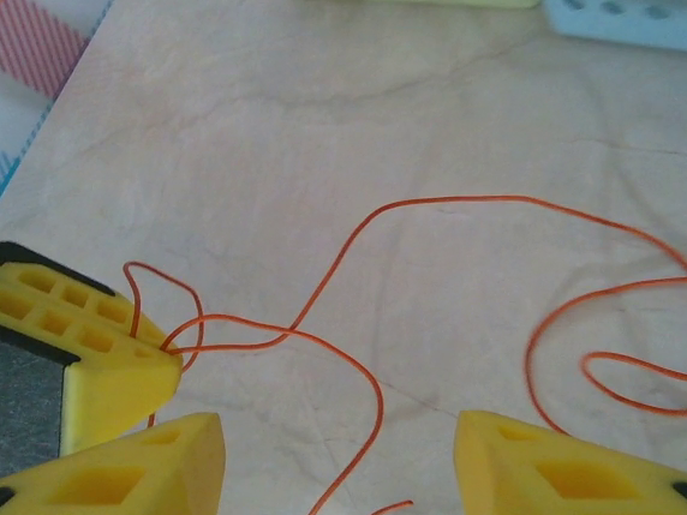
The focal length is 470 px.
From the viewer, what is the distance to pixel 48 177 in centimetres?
46.8

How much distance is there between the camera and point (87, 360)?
5.01 inches

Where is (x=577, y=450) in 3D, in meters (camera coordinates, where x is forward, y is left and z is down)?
(0.073, -0.036, 0.030)

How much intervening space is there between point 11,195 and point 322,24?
0.42m

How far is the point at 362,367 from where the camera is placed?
21.0cm

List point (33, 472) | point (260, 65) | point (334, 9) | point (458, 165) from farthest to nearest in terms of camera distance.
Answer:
point (260, 65), point (334, 9), point (458, 165), point (33, 472)

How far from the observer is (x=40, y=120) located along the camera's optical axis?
576 mm

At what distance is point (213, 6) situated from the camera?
389mm

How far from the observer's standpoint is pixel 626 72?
0.19 meters

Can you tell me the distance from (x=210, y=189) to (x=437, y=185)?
16.2 cm

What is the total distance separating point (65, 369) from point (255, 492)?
131 millimetres

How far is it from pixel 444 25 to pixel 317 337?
0.17 metres

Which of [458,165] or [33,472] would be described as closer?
[33,472]

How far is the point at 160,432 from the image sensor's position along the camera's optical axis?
82 mm

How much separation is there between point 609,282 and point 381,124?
0.14 m

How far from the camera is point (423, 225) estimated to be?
0.708 ft

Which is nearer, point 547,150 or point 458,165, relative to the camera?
point 547,150

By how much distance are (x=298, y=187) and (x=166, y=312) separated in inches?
4.68

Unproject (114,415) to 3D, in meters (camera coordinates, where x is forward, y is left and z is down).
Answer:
(0.136, 0.067, 0.047)

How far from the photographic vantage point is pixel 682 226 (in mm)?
161

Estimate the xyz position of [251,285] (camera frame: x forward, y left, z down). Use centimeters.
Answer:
(26.4, 5.2, 1.6)

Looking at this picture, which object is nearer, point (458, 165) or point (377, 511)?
point (377, 511)

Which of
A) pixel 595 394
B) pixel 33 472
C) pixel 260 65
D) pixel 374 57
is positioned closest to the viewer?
pixel 33 472
